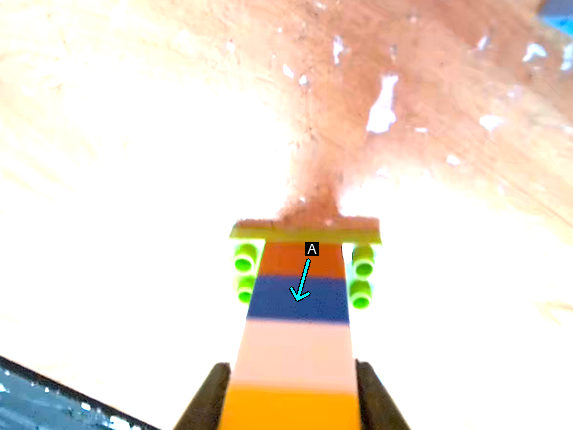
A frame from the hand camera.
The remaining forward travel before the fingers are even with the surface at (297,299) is 1.6cm.
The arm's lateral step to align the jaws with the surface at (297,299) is 0.4cm to the right.
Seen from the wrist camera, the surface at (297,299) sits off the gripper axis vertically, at 1.3cm up.
